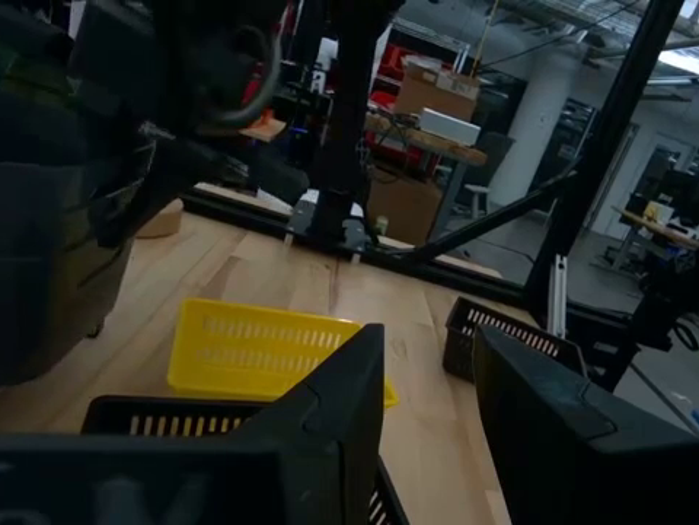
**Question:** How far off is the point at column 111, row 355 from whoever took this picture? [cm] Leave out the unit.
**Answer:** 36.7

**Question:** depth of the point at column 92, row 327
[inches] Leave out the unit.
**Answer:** 13.7

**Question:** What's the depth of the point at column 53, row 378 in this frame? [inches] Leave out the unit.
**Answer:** 12.9

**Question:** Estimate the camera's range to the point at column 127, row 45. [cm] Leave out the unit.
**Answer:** 23.8

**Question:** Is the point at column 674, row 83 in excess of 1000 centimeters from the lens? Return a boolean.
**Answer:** false

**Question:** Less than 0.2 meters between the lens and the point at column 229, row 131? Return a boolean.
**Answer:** false

